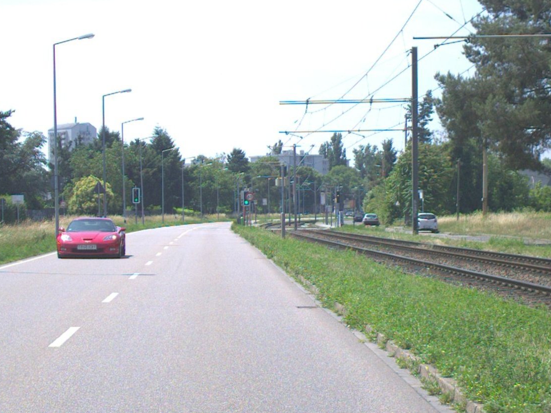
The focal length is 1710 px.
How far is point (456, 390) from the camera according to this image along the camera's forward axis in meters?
13.5

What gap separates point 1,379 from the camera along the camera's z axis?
49.4 ft

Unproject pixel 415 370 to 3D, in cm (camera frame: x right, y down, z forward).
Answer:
(131, 154, 1603)

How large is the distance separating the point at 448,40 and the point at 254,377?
28354 mm

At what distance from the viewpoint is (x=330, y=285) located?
30.3 m

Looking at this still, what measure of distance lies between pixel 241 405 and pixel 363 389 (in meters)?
1.57

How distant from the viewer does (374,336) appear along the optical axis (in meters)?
20.3

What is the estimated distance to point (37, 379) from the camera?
49.6ft

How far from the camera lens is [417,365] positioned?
16159 millimetres

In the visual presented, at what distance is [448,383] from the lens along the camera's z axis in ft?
45.9

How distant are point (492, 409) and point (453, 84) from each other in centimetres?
6850

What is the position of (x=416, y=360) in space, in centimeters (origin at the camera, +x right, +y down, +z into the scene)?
(136, 148, 1651)

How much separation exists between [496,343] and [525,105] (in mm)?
60397

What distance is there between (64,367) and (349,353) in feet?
10.9

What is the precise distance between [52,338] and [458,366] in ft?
22.2

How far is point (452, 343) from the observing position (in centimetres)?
1657

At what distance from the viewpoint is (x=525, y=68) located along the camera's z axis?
7635 centimetres

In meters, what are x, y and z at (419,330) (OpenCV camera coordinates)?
(1.54, 1.31, 18.21)
